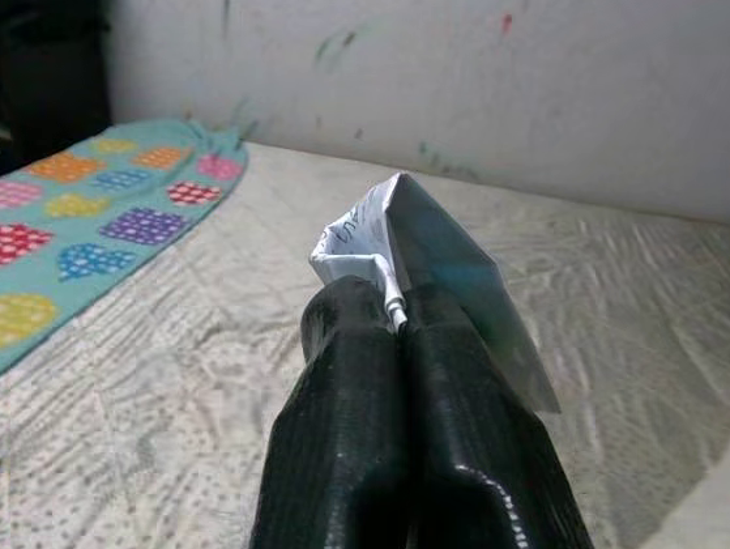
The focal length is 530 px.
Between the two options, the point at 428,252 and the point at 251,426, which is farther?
the point at 251,426

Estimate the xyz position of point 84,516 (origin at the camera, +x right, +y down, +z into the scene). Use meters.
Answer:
(-0.264, 0.227, 0.484)

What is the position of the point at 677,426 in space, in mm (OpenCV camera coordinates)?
(402, 197, 695)

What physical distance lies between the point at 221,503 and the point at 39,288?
493 millimetres

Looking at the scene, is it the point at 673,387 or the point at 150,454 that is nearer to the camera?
the point at 150,454

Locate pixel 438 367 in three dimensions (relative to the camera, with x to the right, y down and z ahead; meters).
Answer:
(0.009, 0.012, 0.068)

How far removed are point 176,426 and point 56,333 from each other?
255mm

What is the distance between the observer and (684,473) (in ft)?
2.058

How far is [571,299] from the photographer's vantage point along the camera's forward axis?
0.941 m

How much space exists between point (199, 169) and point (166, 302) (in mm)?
553

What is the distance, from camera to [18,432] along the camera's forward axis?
56.0cm

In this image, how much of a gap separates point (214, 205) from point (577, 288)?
0.738 metres

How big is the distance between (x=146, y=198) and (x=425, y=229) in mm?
1100

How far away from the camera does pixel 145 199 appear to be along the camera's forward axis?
108.9cm

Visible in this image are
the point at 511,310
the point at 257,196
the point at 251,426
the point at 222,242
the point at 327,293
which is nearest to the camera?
the point at 327,293

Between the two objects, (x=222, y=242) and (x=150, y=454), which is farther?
(x=222, y=242)

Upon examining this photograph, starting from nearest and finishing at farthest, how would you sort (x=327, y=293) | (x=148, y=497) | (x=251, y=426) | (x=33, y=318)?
1. (x=327, y=293)
2. (x=148, y=497)
3. (x=251, y=426)
4. (x=33, y=318)

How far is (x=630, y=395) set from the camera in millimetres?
737

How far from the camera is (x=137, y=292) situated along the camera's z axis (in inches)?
31.82

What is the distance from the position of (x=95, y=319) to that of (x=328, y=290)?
74.7cm

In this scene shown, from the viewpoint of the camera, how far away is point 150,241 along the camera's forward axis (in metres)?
0.946

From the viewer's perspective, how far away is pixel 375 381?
6.5 centimetres

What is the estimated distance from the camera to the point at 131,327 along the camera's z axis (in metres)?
0.734
